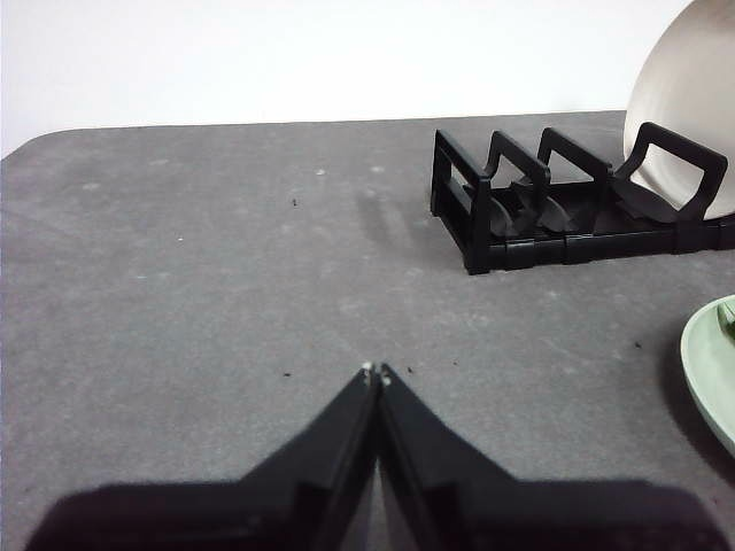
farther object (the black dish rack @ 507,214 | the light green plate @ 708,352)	the black dish rack
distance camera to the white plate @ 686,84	0.480 metres
